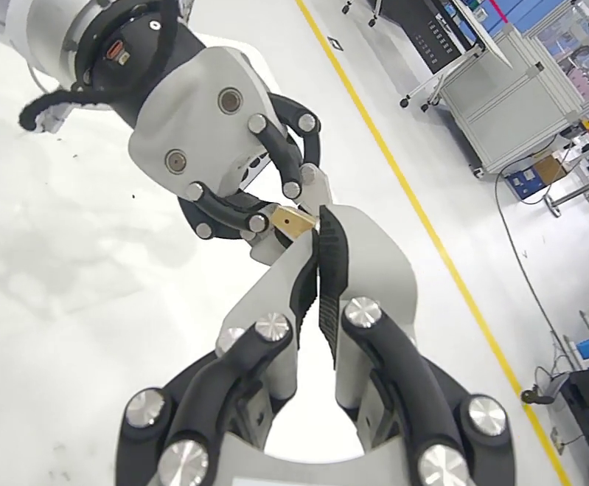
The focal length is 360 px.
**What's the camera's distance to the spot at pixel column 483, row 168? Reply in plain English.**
3.13 meters from the camera.

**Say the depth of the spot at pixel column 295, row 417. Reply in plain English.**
Somewhere near 0.37 meters.

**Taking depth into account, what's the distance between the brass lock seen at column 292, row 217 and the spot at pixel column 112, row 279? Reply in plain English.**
Best guess: 0.25 meters.

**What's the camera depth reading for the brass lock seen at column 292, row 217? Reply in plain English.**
It's 0.16 meters away.

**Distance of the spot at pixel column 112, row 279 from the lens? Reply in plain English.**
I'd estimate 0.33 meters.

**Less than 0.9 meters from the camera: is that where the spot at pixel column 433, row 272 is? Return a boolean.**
false

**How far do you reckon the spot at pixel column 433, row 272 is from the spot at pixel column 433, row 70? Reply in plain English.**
I get 1.90 meters.

